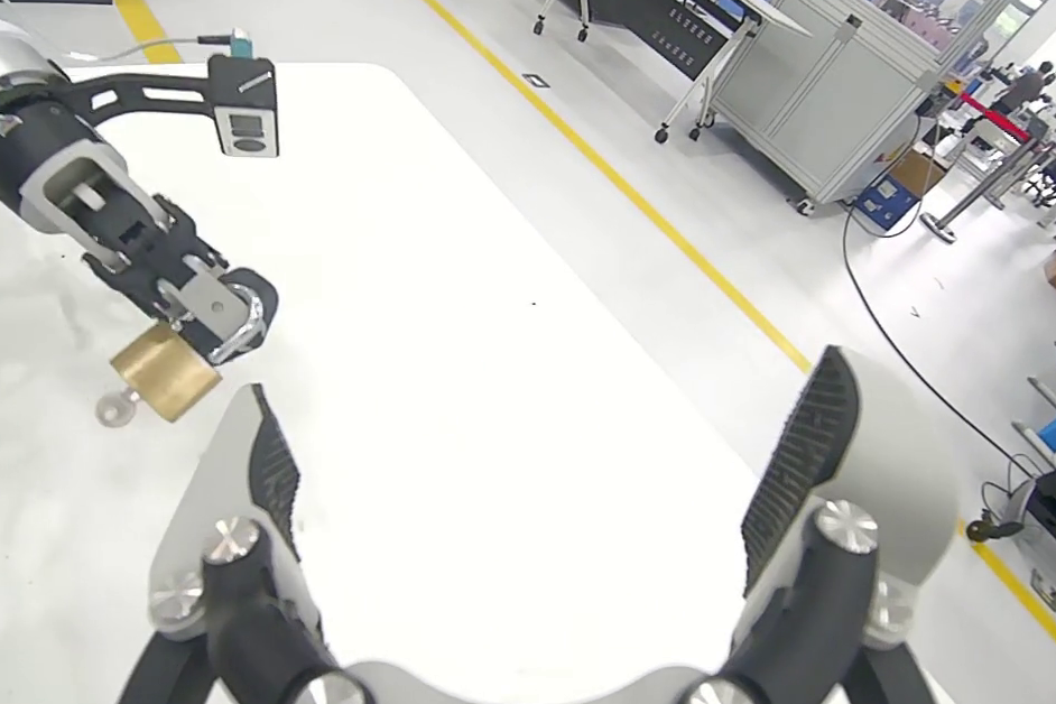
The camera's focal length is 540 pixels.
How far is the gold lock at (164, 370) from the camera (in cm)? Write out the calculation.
Real size ≈ 4.4 cm
Edge pixels: (133, 341), (197, 401)
Size in pixels = √((197 − 133)² + (401 − 341)²) = 88 px
Depth = focal length × real size / size in pixels = 540 × 4.4 / 88 = 27.0 cm
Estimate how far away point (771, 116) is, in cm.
293.0
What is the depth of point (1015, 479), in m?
2.008
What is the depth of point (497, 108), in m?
2.338
